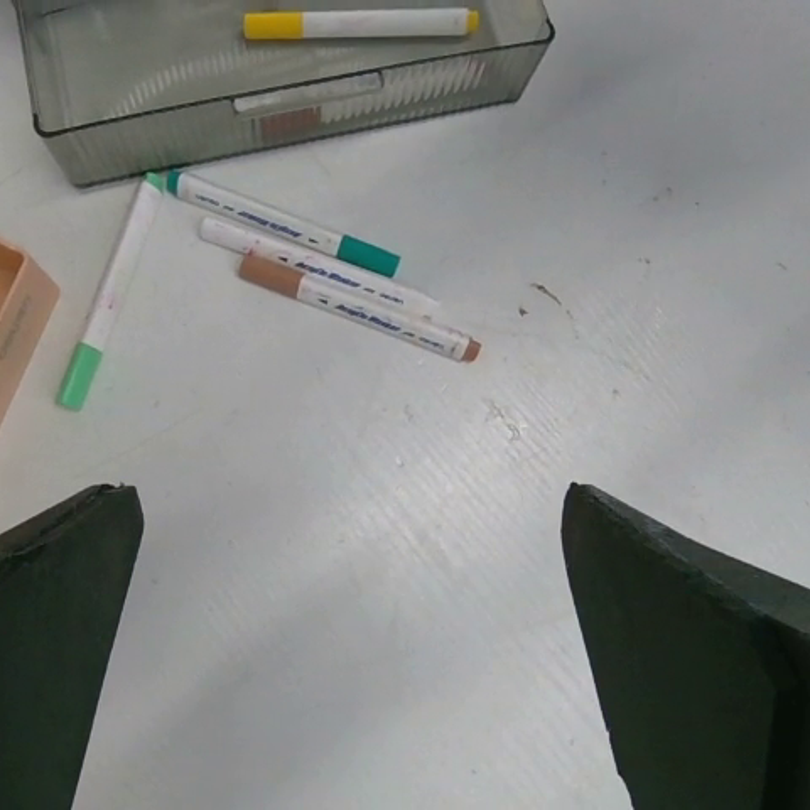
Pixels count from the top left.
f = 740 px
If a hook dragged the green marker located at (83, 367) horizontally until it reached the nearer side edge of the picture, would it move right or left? left
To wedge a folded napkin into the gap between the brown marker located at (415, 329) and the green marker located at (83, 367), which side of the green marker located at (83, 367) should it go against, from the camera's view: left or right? right
